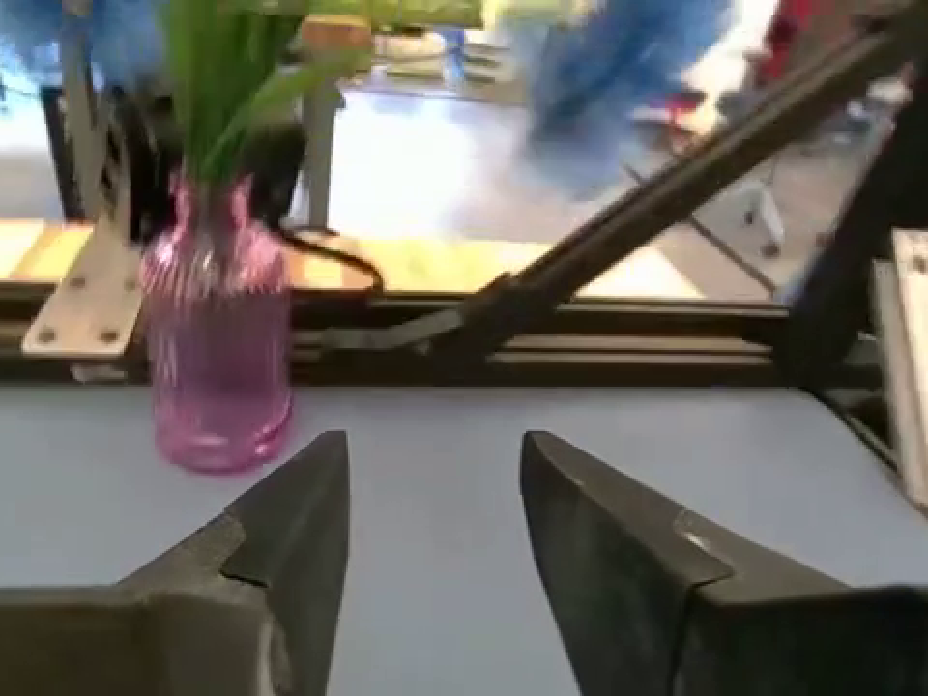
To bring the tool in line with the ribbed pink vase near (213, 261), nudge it left.
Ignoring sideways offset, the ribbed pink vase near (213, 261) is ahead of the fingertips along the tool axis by 15 centimetres.
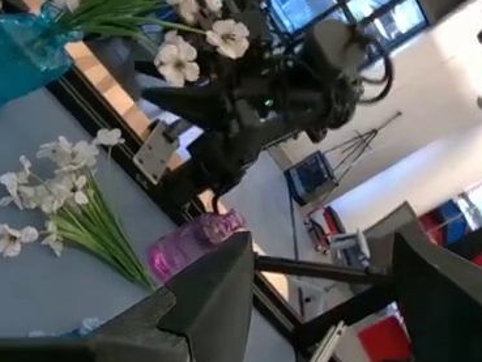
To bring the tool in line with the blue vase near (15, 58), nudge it left.
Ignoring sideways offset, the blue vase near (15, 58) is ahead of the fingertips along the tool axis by 32 centimetres.
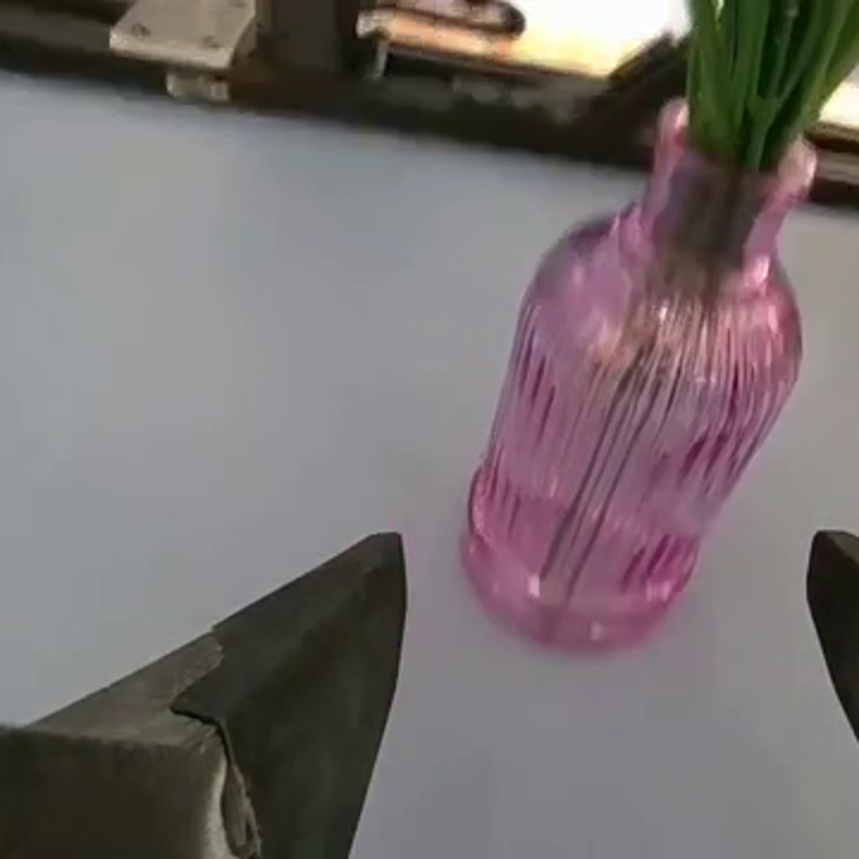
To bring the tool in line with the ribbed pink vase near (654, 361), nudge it right.
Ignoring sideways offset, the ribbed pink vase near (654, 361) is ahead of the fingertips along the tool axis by 4 centimetres.
